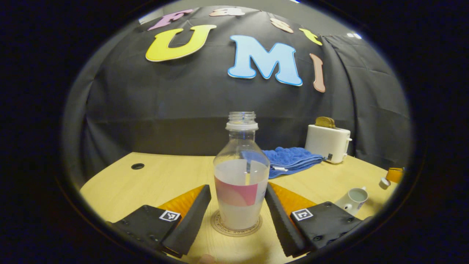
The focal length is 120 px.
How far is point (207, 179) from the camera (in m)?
0.32
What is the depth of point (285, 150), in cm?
49.8
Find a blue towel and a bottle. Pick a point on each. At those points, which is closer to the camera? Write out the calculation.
Blue towel: pixel (294, 158), depth ≈ 40.2 cm
Bottle: pixel (242, 163), depth ≈ 10.4 cm
Compare the depths: 10.4 < 40.2
Closer: bottle
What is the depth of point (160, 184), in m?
0.26
